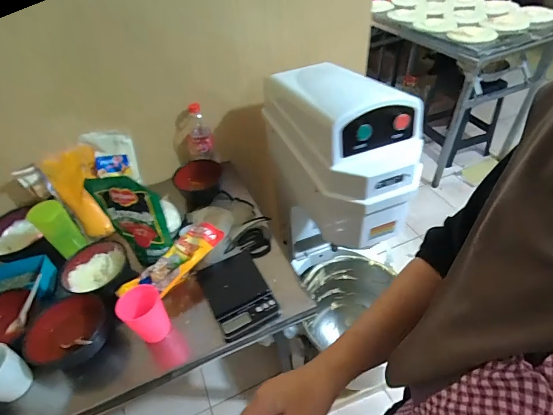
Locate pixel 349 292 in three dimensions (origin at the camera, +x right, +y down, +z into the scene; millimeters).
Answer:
(285, 331, 1273)

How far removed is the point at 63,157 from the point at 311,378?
2.895 feet

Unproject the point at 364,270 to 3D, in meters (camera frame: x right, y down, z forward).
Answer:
(0.307, 0.219, 1.139)

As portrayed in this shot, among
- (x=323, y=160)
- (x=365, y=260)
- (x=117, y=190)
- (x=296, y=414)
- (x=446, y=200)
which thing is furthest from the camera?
(x=446, y=200)

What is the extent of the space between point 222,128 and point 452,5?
1.68 meters

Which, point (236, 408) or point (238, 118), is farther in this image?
point (236, 408)

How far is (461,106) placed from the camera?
1.58 m

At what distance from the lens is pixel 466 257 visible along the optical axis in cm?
23.2

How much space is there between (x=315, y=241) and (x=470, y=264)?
3.088 ft

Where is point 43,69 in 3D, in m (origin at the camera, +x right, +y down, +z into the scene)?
(-0.659, -0.390, 0.921)

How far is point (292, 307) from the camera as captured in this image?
0.81 meters

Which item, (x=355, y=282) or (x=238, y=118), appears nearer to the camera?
(x=238, y=118)

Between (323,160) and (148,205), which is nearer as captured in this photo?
(323,160)

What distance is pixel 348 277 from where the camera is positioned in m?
1.20

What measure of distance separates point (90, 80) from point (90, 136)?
12.12 inches

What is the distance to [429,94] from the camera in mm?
2191

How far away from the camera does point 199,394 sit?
4.088 feet

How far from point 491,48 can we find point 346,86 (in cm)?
104.1

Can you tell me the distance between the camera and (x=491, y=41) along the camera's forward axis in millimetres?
1422

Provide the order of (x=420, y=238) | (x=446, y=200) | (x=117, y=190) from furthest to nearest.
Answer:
(x=446, y=200) > (x=420, y=238) > (x=117, y=190)

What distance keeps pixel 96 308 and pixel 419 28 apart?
1.84 m

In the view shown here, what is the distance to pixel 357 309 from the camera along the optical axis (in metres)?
1.30

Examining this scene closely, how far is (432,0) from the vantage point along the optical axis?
1905 mm
